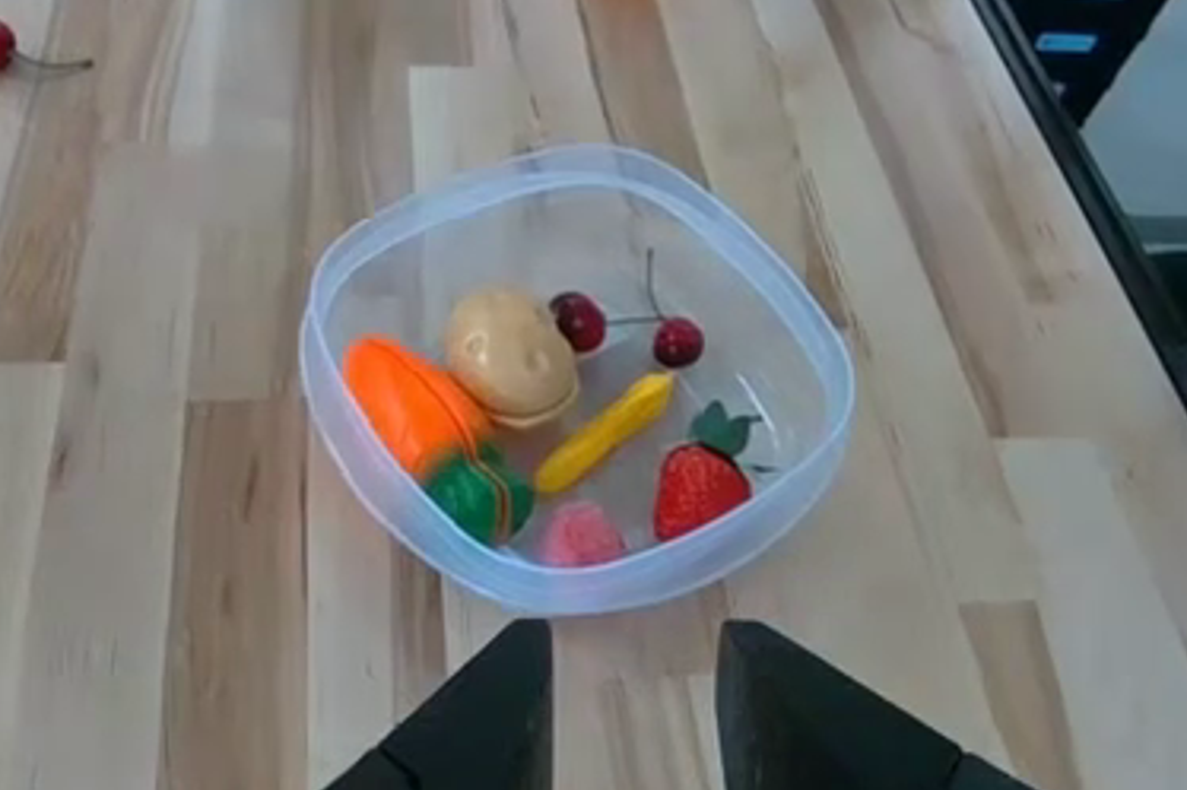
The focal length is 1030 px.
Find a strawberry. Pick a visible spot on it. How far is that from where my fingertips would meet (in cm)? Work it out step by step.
Where the fingertips would meet: pixel (656, 676), depth ≈ 11.0 cm
Strawberry: pixel (702, 483), depth ≈ 35.2 cm
Forward = object depth - fingertip depth = 35.2 - 11.0 = 24.2 cm
Right of the fingertips ≈ 3.8 cm
Down from the fingertips ≈ -2.3 cm
Straight-line distance = sqrt(forward^2 + right^2 + down^2) = sqrt(24.2^2 + 3.8^2 + (-2.3)^2) = 24.6 cm
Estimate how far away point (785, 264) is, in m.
0.448
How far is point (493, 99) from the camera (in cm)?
48.9
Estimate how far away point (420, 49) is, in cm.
50.2
